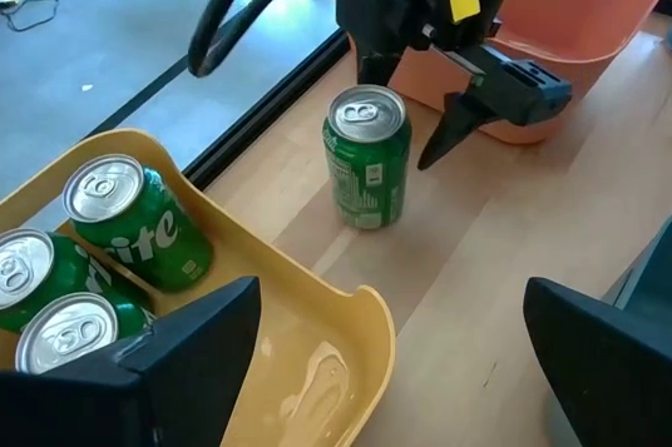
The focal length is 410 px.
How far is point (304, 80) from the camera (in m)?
0.47
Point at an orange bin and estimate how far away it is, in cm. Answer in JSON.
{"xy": [566, 31], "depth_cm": 44.6}
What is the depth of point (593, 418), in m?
0.08
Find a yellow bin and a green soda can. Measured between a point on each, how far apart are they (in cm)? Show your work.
Yellow bin: pixel (322, 359), depth ≈ 31.9 cm
Green soda can: pixel (131, 219), depth ≈ 26.4 cm
Difference across the image ≈ 16.5 cm
Depth difference = 31.9 − 26.4 = 5.5 cm
Total distance = √(difference across the image² + depth difference²) = √(16.5² + 5.5²) = 17.4 cm
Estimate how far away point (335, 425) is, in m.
0.29
